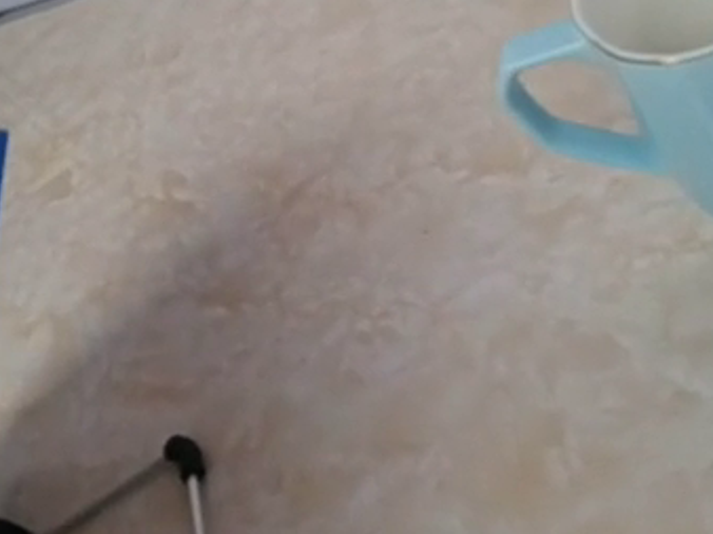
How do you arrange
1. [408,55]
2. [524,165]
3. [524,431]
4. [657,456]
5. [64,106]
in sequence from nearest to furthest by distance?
[657,456], [524,431], [524,165], [408,55], [64,106]

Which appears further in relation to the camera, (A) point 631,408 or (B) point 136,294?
(B) point 136,294

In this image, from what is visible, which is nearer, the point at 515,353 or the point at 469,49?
the point at 515,353

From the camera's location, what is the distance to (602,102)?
1.442ft

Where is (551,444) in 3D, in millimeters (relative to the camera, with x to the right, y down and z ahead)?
(67, 61, 363)

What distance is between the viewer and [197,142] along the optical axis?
0.59m

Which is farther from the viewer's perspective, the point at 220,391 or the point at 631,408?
the point at 220,391

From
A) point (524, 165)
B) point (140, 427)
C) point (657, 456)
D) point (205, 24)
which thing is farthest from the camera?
point (205, 24)

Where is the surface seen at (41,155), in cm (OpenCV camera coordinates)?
(-20.8, -7.5, 69.7)

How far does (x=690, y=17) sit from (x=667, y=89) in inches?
2.12

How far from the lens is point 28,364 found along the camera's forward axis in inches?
22.39

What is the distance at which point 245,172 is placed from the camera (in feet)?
1.81

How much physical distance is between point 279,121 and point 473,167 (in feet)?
0.46

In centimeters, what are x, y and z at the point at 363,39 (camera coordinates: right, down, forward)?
(0.4, -11.9, 55.9)

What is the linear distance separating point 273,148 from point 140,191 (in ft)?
0.31

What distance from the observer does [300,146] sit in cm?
53.7

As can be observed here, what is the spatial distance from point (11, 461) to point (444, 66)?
292 mm

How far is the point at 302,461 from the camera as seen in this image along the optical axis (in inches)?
16.60

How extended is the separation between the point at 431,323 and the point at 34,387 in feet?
0.79

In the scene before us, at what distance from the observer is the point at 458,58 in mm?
508

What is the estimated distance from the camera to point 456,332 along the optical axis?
415mm

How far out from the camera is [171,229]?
56.1cm

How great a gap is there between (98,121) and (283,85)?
16.0cm
